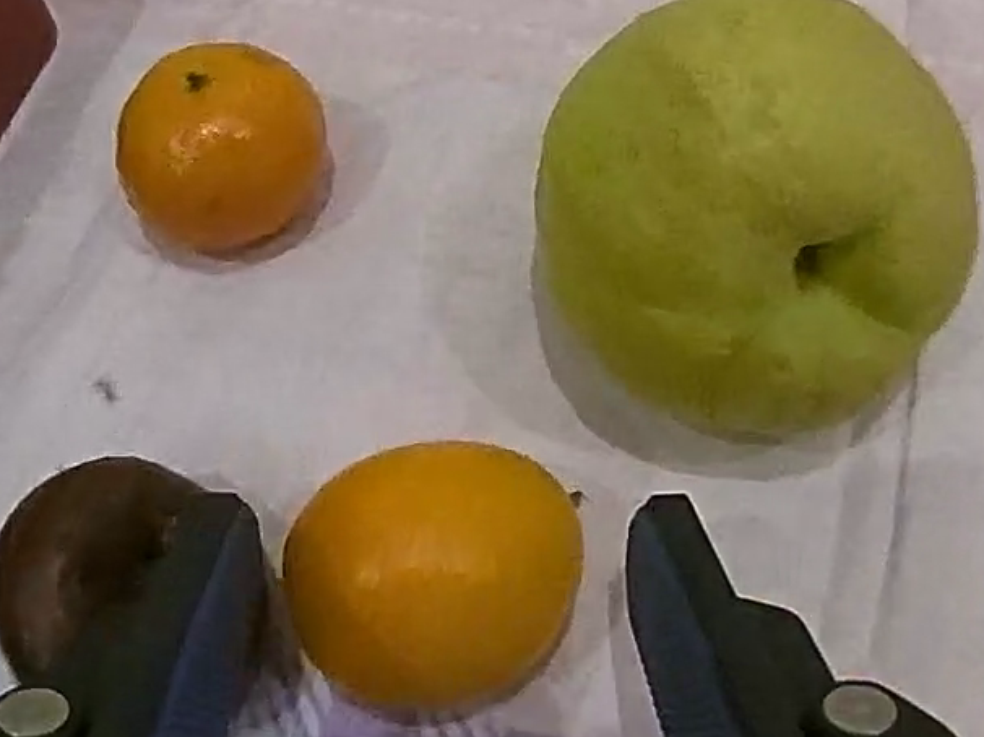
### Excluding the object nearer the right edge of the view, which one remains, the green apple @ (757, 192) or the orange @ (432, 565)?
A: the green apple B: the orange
B

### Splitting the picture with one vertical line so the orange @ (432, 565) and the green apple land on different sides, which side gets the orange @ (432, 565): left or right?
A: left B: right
A

